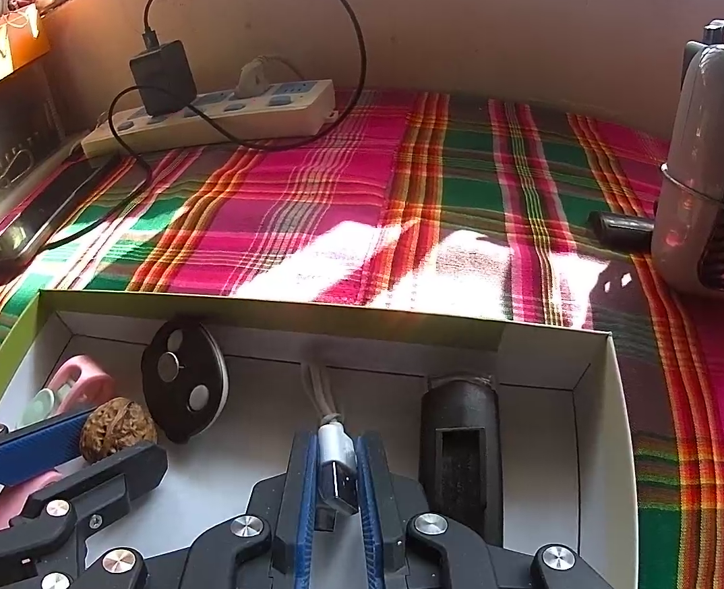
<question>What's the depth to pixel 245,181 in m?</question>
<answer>0.262</answer>
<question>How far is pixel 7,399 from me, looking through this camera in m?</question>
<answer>0.131</answer>
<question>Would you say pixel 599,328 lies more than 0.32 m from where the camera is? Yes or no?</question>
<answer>no</answer>
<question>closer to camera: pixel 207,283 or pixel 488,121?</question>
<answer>pixel 207,283</answer>
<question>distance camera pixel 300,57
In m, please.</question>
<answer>0.367</answer>
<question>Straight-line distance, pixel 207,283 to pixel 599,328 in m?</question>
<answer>0.184</answer>
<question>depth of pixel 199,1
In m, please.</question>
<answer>0.330</answer>
